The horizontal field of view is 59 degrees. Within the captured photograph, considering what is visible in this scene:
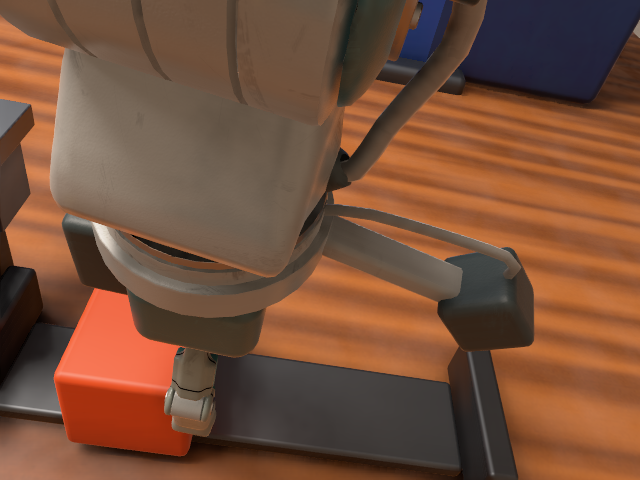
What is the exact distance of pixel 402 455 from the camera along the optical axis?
0.999ft

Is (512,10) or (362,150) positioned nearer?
(362,150)

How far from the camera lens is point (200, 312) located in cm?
15.0

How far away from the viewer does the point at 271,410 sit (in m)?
0.31

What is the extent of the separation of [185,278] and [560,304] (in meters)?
0.36

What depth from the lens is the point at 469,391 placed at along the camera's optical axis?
12.64 inches

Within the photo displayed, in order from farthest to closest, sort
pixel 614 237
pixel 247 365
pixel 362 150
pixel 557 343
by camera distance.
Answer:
pixel 614 237
pixel 557 343
pixel 247 365
pixel 362 150

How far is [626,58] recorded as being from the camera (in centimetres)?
88.1

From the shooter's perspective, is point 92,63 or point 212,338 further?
point 212,338

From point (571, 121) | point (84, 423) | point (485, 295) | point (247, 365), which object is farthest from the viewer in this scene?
point (571, 121)

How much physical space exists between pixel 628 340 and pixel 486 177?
0.20 meters

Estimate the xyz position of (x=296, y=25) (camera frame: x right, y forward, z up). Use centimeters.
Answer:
(-0.3, 7.5, 2.8)

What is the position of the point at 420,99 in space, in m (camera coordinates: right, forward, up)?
(0.022, 0.124, 0.031)

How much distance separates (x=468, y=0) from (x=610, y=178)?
56.8 cm

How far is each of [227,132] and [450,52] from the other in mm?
47

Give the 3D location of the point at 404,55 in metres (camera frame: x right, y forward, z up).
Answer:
(0.101, 0.673, 0.220)

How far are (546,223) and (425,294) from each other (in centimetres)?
37.8

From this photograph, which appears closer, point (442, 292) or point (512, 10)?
point (442, 292)

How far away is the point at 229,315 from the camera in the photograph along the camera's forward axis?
0.503ft

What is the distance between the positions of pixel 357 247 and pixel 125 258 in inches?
2.54

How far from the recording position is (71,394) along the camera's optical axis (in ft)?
0.81

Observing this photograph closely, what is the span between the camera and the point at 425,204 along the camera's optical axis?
1.629 ft

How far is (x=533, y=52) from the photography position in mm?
664
